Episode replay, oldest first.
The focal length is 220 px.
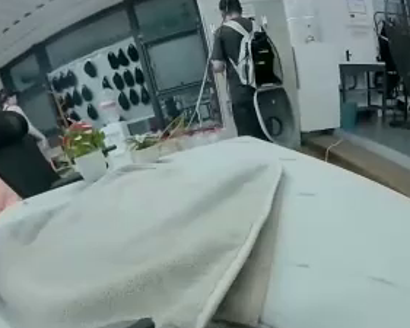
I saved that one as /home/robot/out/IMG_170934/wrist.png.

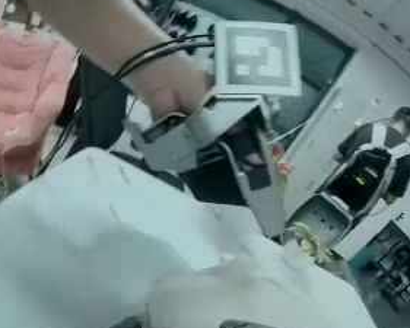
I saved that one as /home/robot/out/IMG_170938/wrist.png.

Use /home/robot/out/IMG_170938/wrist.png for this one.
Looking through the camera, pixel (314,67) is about 9.6 ft away.
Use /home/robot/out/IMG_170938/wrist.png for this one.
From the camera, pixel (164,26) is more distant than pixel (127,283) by 9.9 ft.
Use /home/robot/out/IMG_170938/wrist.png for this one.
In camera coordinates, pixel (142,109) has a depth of 10.4 ft.
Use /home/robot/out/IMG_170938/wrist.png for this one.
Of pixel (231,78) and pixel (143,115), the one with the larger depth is pixel (143,115).
